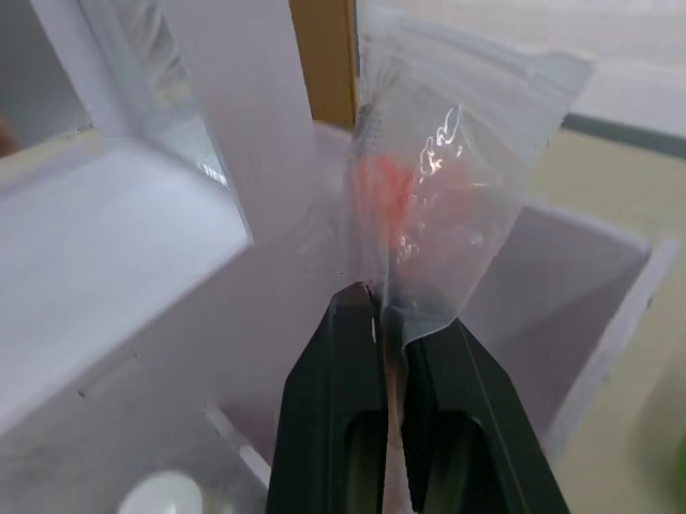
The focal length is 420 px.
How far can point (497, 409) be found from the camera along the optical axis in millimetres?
61

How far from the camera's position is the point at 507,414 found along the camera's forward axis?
0.06 metres

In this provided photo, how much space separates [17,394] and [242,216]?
9.2 centimetres

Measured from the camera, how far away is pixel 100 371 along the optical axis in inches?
5.48

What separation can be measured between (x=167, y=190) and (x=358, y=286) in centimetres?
18.0

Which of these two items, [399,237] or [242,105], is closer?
[399,237]

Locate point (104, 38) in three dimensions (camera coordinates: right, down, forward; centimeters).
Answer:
(-13.3, -11.9, 23.1)

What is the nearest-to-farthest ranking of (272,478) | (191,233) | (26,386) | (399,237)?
(272,478)
(399,237)
(26,386)
(191,233)

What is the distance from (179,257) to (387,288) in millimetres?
126

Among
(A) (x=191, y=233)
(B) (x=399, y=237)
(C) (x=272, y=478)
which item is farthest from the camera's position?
(A) (x=191, y=233)

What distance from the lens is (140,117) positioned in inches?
10.38

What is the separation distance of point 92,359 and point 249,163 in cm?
8.4

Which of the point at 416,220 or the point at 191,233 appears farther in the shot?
the point at 191,233

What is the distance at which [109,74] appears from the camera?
24.3cm

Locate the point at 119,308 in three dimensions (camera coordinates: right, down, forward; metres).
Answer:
(-0.084, 0.021, 0.158)

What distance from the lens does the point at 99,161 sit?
0.26m

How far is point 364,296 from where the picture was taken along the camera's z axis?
7.7cm

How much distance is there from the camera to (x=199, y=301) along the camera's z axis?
0.521ft

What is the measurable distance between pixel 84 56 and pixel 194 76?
161mm

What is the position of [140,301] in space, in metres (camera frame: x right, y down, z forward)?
(-0.077, 0.019, 0.158)

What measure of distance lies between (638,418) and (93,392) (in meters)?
0.26

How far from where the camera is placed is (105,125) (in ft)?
0.85
